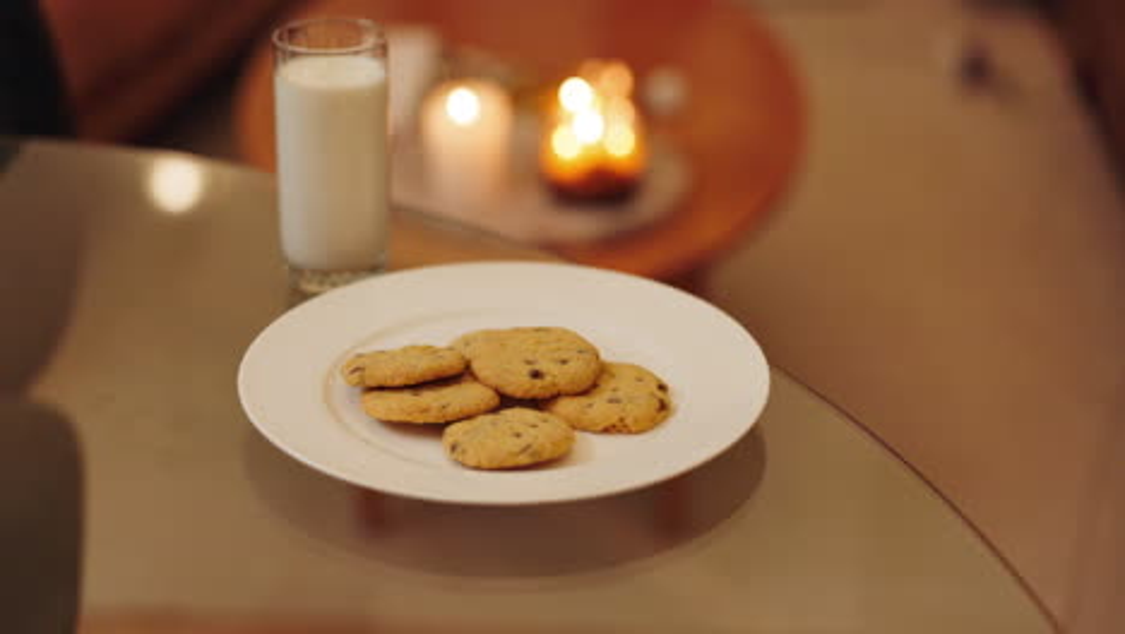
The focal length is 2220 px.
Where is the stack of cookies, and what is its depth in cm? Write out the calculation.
Position in the image: (510, 392)
Edge pixels: (344, 378), (669, 402)
Apparent size = √((669 - 344)² + (402 - 378)²) = 326 px
True size ≈ 15.5 cm
Depth = focal length × true size / apparent size = 2220 × 15.5 / 326 = 105.6 cm
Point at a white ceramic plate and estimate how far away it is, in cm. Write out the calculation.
Position in the image: (493, 301)
Edge pixels: (239, 383), (768, 373)
Apparent size = √((768 - 239)² + (383 - 373)²) = 529 px
True size ≈ 26.0 cm
Depth = focal length × true size / apparent size = 2220 × 26.0 / 529 = 109.1 cm
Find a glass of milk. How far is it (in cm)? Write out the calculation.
Position in the image: (332, 150)
Edge pixels: (330, 18), (332, 286)
Apparent size = √((332 - 330)² + (286 - 18)²) = 268 px
True size ≈ 14.5 cm
Depth = focal length × true size / apparent size = 2220 × 14.5 / 268 = 120.1 cm
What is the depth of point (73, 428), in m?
1.127
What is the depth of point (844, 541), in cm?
103.0
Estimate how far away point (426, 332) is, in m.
1.134
